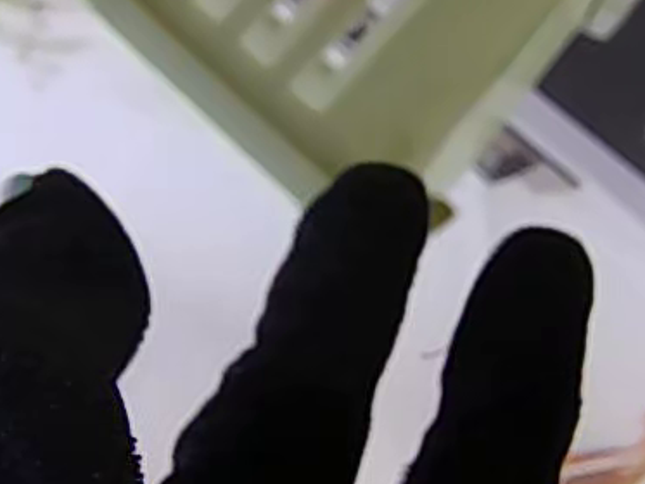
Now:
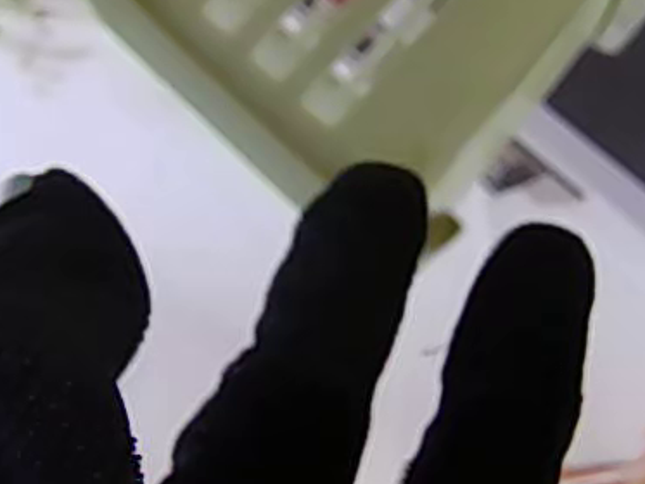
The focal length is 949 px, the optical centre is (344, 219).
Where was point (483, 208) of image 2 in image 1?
[478, 196]
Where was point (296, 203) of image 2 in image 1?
[296, 199]
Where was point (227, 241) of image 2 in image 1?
[225, 236]
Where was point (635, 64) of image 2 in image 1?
[626, 50]
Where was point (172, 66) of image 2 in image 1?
[162, 53]
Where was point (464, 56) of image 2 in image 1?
[451, 40]
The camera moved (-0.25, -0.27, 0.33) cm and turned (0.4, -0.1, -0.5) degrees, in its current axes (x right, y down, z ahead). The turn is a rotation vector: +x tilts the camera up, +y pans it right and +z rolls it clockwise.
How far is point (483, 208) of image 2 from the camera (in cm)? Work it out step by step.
Match in image 1: (478, 196)
Lens distortion: small
Corrected for the turn = (478, 196) rotated by (-0.4, 0.1, 0.5) degrees = (480, 204)
Parallax in y = 204 − 208 = -4 px, too small to triangulate
Estimated depth ≈ 73.5 cm
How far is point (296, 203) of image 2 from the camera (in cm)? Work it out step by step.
Match in image 1: (296, 199)
Lens distortion: small
Corrected for the turn = (296, 199) rotated by (-0.4, 0.1, 0.5) degrees = (298, 205)
Parallax in x = 298 − 296 = 2 px, too small to triangulate
Estimated depth ≈ 27.0 cm
